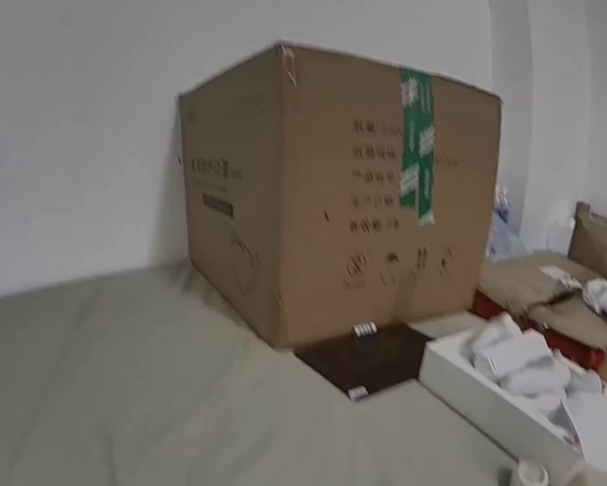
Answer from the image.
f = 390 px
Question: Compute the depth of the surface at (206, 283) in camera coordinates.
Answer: ~37.0in

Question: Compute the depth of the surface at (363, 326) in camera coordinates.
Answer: ~28.2in

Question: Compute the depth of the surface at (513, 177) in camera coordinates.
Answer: ~68.5in

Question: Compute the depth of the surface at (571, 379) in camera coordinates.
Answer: ~18.4in

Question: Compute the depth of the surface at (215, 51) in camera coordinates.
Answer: ~41.2in

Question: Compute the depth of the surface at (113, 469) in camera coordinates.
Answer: ~13.3in

